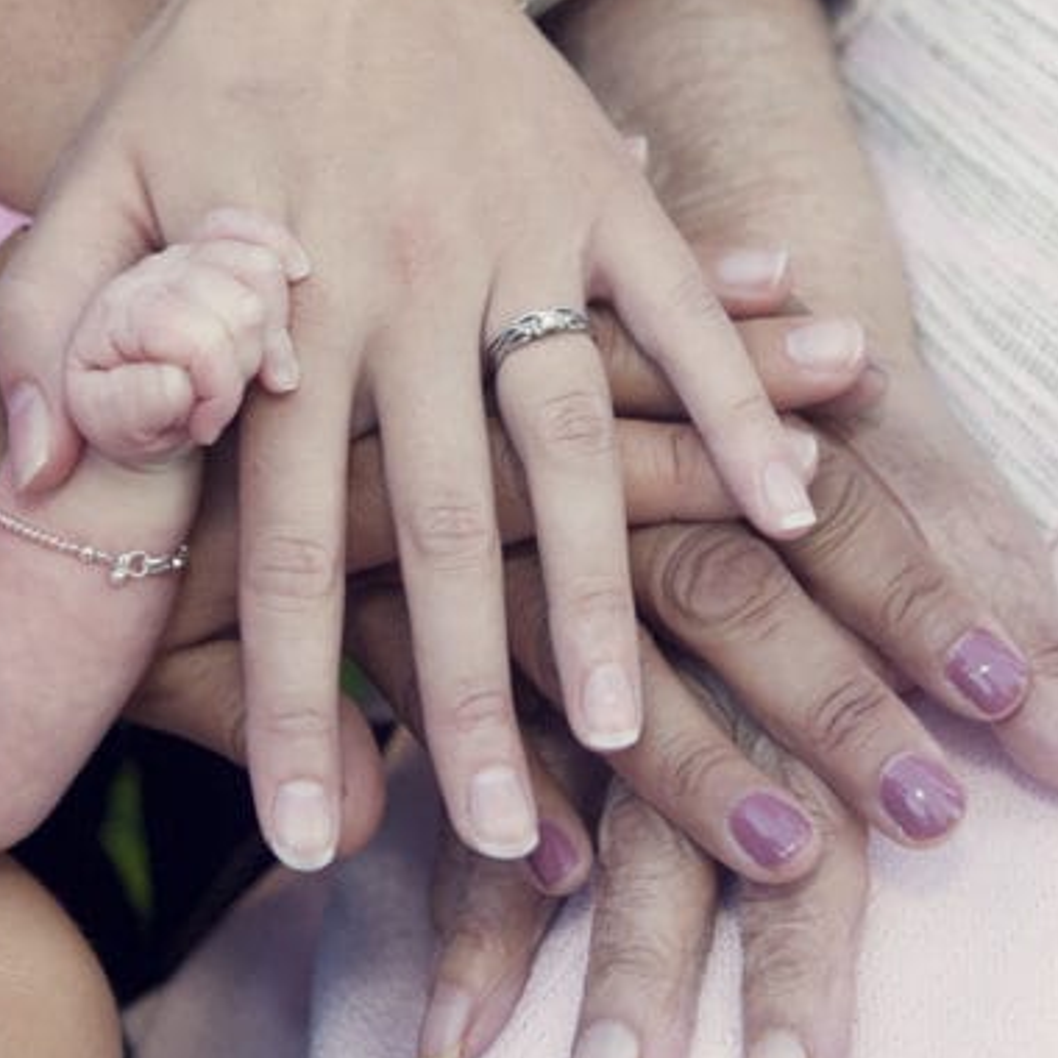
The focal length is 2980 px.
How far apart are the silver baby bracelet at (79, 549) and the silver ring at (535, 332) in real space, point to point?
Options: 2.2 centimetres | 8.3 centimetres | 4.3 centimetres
8.3 centimetres
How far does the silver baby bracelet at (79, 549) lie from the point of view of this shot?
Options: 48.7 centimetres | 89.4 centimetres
48.7 centimetres
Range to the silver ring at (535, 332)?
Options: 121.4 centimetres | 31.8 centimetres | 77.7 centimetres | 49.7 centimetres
49.7 centimetres
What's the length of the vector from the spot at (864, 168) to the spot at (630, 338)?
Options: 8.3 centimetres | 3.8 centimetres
8.3 centimetres
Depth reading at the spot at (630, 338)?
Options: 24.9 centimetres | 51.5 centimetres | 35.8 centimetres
51.5 centimetres
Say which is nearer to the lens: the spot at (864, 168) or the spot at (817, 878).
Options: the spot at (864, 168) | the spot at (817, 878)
the spot at (817, 878)
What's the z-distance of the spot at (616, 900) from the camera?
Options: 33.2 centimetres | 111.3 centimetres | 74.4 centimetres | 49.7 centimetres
49.7 centimetres
